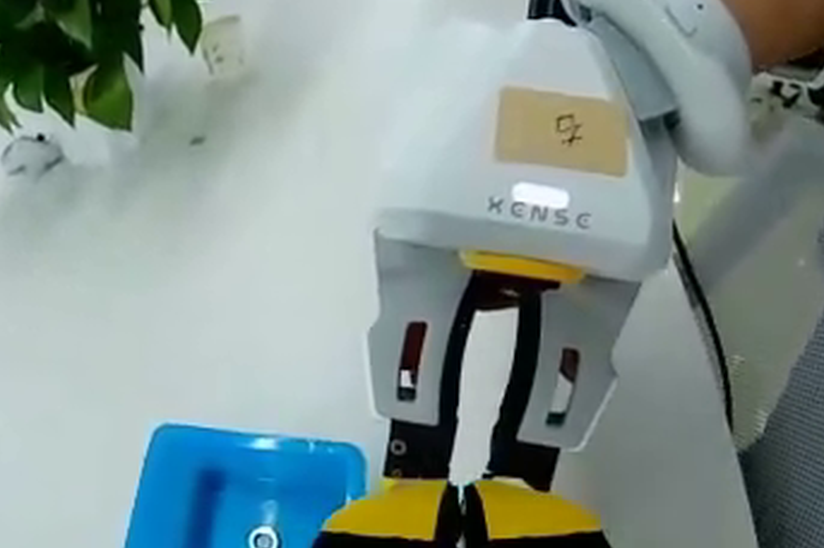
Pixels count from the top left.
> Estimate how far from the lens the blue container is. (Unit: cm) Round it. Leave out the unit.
25
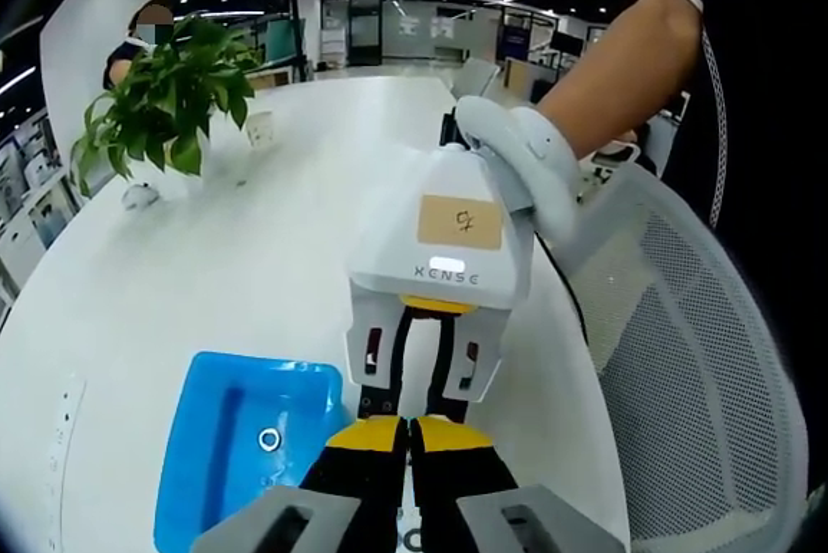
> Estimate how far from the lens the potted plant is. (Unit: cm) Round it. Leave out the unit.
29
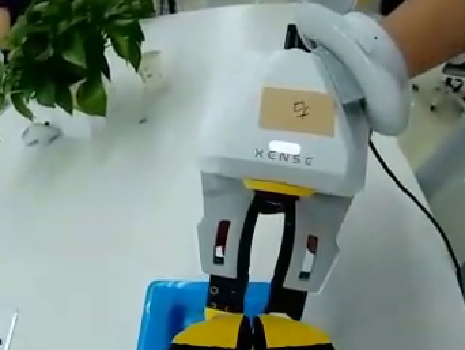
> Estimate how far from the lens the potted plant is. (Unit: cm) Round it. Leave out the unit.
37
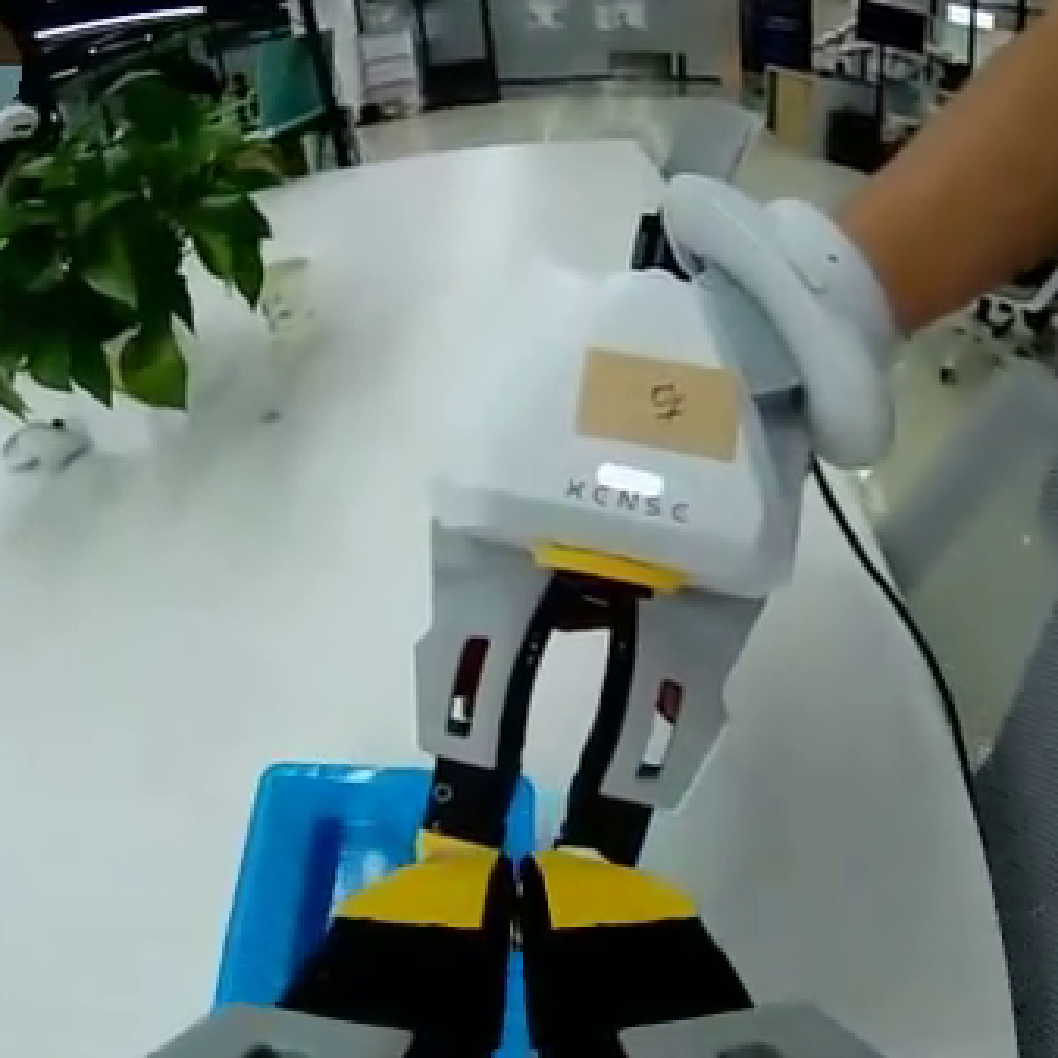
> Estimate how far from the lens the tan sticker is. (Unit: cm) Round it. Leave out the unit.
10
